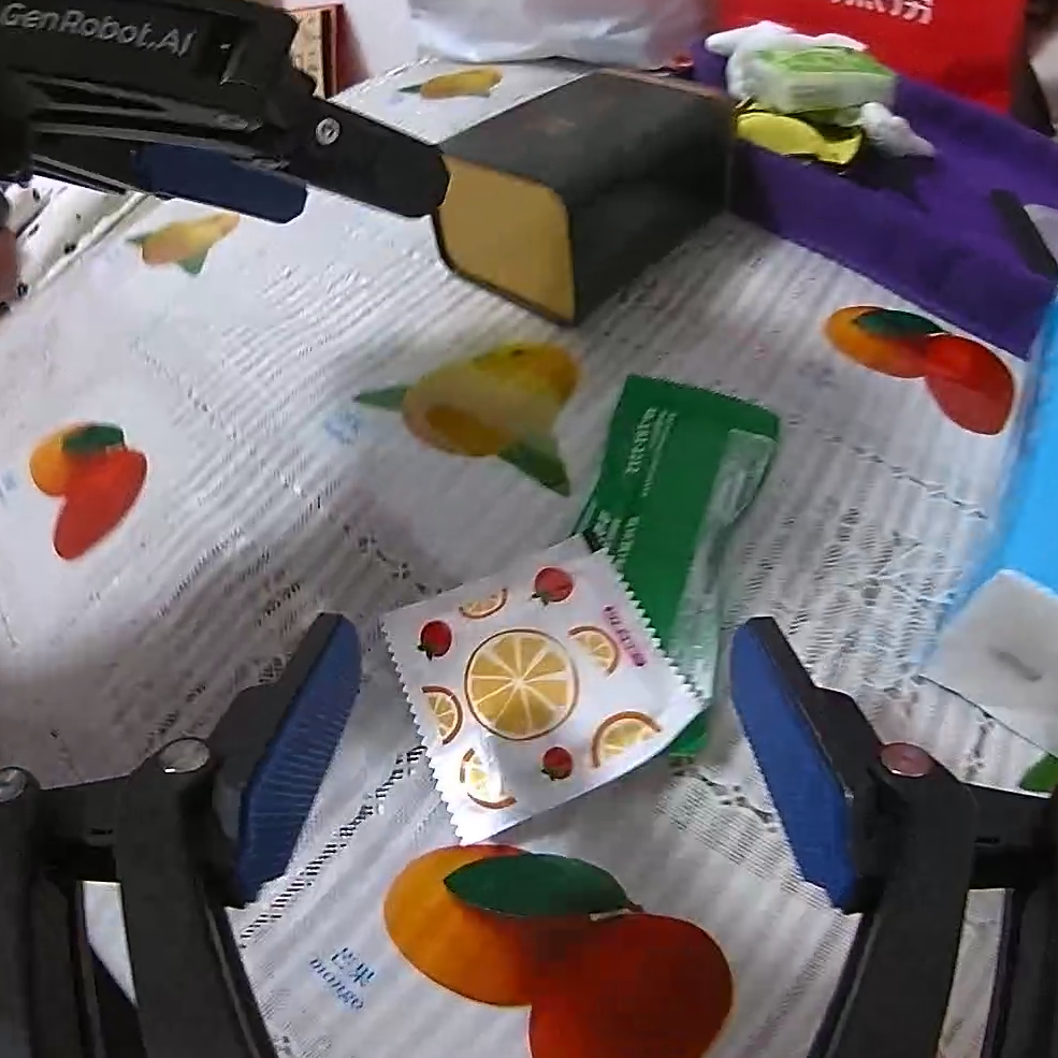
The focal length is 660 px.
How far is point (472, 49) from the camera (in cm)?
48.1
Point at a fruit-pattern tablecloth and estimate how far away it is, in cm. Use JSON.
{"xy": [318, 391], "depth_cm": 24.1}
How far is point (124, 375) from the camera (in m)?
0.264
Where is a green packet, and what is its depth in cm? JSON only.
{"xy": [678, 493], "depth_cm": 18.7}
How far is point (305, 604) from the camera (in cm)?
18.3
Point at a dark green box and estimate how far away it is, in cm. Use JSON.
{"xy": [587, 198], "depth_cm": 21.4}
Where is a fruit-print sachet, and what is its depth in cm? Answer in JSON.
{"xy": [544, 686], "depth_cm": 14.9}
